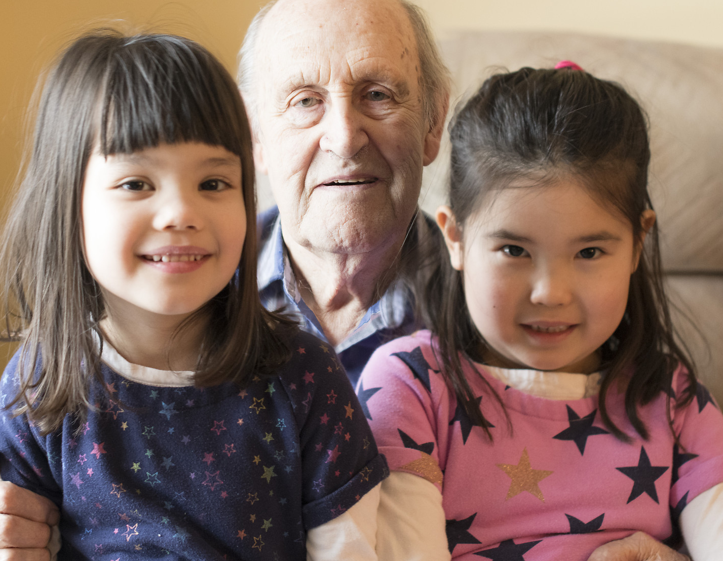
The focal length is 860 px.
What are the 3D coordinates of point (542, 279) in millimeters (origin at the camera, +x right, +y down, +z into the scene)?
(198, -1, 951)

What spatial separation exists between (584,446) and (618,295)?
0.59 feet

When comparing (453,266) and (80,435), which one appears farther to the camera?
(453,266)

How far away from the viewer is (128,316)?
820mm

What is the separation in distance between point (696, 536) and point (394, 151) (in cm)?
58

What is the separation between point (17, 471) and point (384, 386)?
396mm

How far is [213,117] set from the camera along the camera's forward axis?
76 centimetres

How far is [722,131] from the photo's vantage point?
1421 millimetres

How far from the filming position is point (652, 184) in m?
1.43

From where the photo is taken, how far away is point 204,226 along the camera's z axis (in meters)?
0.75

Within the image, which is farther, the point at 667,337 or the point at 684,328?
the point at 684,328

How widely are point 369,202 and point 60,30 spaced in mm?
1535

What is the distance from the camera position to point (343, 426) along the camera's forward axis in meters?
0.84

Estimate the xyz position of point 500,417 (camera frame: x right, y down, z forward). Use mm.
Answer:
(160, 158, 1003)

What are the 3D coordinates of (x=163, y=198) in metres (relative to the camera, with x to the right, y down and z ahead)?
(-0.17, -0.07, 0.74)

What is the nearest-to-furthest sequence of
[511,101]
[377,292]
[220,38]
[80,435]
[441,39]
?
[80,435], [511,101], [377,292], [441,39], [220,38]

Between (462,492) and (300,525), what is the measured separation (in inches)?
8.7

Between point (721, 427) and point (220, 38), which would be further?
point (220, 38)

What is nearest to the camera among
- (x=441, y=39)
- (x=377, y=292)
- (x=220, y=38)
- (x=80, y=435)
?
(x=80, y=435)

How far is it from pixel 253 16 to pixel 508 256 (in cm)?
136

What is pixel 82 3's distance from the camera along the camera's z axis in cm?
225

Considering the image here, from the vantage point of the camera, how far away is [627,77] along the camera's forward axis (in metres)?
1.47

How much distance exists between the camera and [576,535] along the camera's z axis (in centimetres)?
98
